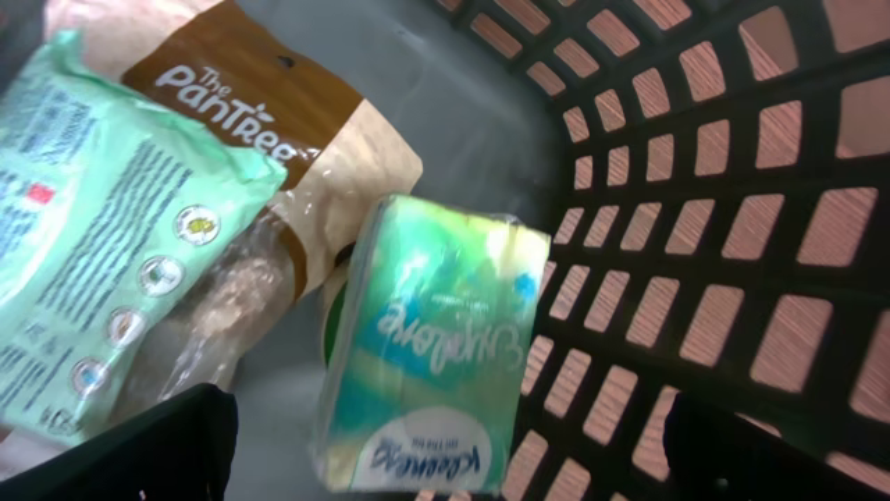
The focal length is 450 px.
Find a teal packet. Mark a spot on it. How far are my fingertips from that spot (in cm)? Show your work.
Where the fingertips would meet: at (442, 411), depth ≈ 9.5 cm
Teal packet: at (447, 269), depth ≈ 11.4 cm
Forward = object depth - fingertip depth = 11.4 - 9.5 = 1.9 cm
Right of the fingertips ≈ 0.1 cm
Down from the fingertips ≈ -2.9 cm
Total distance = √(forward² + right² + down²) = √(1.9² + 0.1² + (-2.9)²) = 3.5 cm
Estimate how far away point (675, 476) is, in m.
0.092
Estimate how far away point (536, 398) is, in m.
0.185
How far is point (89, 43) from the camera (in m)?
0.158
